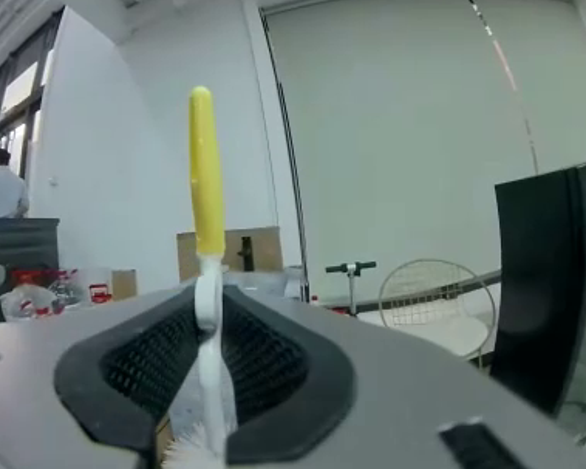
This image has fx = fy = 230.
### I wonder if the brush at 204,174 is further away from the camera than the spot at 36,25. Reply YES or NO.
NO

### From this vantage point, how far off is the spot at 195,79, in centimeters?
120.2 centimeters

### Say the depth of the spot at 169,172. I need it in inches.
49.9 inches

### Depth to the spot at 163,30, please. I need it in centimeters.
115.3 centimeters

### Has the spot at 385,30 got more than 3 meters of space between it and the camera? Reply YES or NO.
NO

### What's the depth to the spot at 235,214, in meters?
1.280 meters

